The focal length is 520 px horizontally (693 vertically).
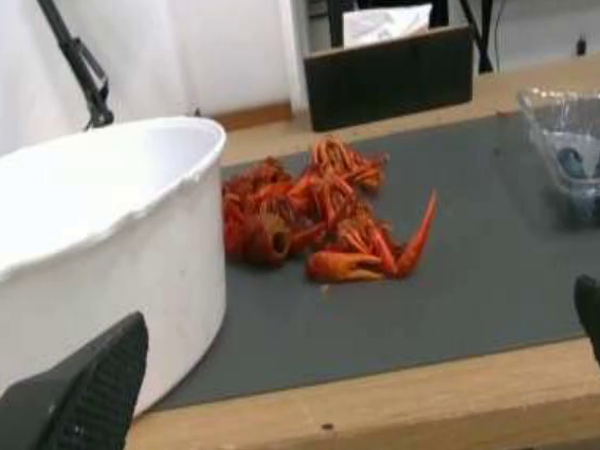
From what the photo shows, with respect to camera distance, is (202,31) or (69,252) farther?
(202,31)

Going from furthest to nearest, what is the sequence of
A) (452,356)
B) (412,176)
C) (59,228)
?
(412,176) → (59,228) → (452,356)

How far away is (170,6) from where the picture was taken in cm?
82.1

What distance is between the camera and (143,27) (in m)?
0.83

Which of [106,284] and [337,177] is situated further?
[337,177]

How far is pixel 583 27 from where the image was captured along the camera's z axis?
263.2cm

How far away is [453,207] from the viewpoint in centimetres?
42.8

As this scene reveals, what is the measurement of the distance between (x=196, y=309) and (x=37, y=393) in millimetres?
206

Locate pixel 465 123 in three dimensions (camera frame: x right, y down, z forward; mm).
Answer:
(198, -90, 617)

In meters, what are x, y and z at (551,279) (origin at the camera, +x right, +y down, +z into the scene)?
(0.158, 0.026, 0.317)

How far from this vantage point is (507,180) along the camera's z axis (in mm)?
455

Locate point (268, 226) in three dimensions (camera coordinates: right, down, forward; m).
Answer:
(-0.023, 0.001, 0.385)

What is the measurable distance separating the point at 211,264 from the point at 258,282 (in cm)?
7.6

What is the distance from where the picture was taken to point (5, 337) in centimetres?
22.5

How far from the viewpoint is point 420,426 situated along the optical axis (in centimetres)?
24.2

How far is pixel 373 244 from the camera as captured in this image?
1.173ft

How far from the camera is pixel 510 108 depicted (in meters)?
0.64

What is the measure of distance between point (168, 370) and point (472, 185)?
30.1 cm

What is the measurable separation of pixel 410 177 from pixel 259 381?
271 mm

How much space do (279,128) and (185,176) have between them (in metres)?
0.52

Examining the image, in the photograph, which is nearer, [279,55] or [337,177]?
[337,177]

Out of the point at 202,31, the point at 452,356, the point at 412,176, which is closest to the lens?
the point at 452,356

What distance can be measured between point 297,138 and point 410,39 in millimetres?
176
